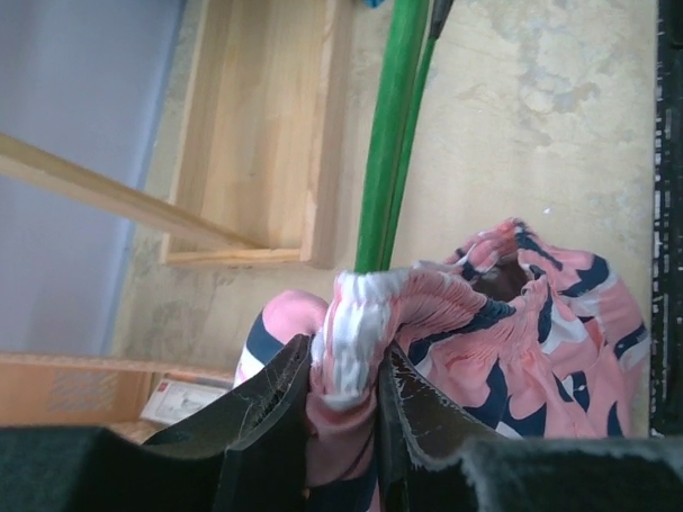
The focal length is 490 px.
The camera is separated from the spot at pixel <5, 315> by 25.3 in.
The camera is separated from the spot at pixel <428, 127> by 22.6 in.
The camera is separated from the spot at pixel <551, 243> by 18.9 in.
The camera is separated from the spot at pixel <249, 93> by 28.2 in.
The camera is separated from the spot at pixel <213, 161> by 28.2 in.
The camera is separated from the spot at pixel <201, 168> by 27.8 in.
